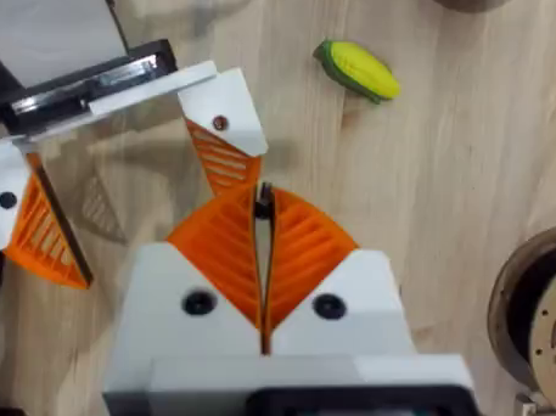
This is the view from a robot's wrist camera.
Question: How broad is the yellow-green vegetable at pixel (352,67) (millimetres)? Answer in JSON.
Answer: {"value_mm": 36}

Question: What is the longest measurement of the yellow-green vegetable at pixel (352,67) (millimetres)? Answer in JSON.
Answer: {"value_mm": 90}

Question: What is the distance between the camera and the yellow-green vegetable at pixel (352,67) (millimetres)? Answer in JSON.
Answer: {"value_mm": 419}

